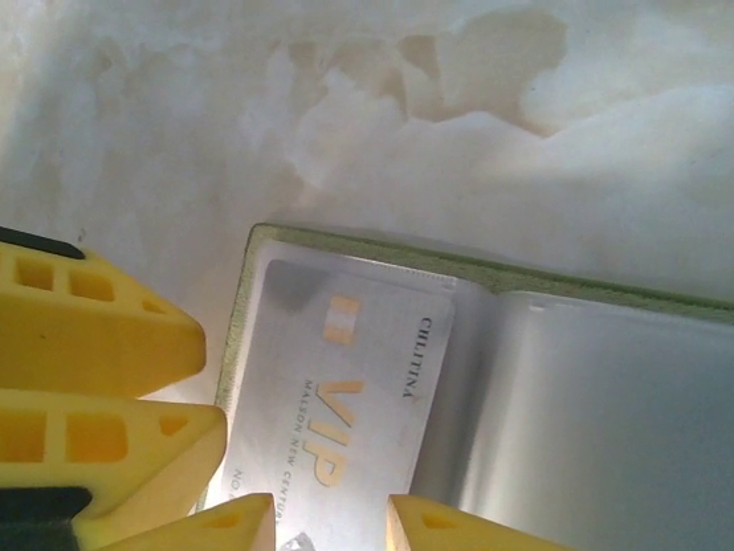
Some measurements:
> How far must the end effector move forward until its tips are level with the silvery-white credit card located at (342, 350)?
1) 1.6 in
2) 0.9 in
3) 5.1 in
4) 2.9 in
1) 1.6 in
